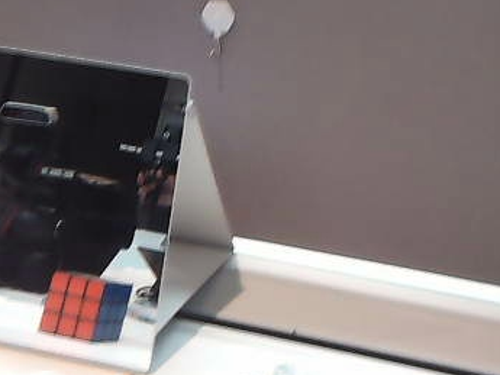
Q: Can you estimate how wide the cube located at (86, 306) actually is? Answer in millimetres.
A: Looks like 64 mm.
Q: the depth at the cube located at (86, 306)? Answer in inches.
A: It's about 20.1 in away.
